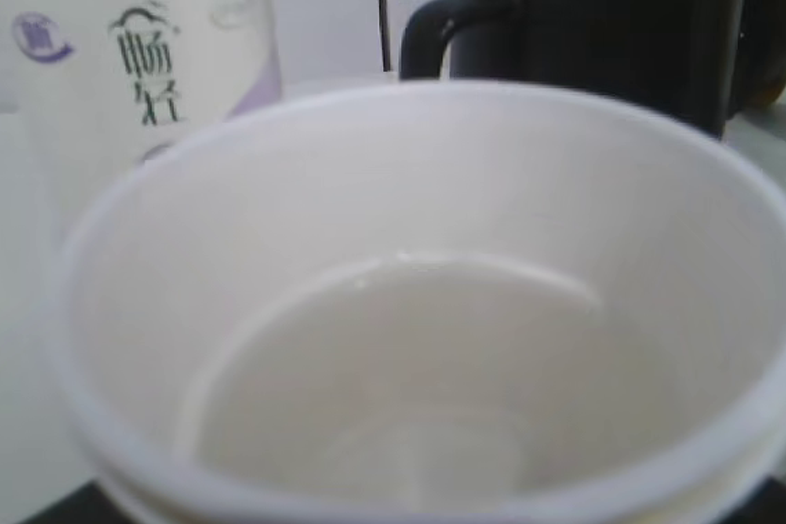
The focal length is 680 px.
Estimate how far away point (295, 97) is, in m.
0.330
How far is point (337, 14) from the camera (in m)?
0.336
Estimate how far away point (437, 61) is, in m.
0.172
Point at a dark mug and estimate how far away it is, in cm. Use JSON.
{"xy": [622, 18], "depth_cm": 17.3}
